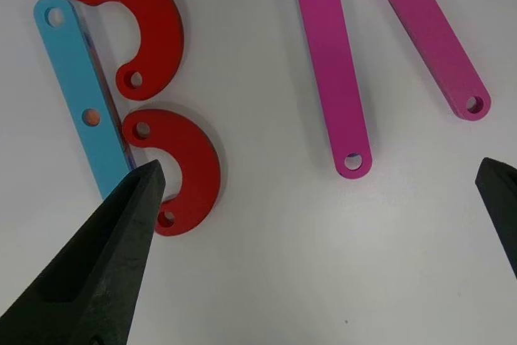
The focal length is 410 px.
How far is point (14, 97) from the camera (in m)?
0.222
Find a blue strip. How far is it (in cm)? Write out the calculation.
Pixel: (84, 98)
Edge pixels: (65, 101), (103, 86)
Size in pixels = sqrt((103 - 65)**2 + (101 - 86)**2) = 41 px
Physical size ~ 2.2 cm
Depth = focal length * physical size / size in pixels = 410 * 2.2 / 41 = 22.0 cm
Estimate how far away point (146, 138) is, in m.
0.217
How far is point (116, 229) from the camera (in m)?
0.092
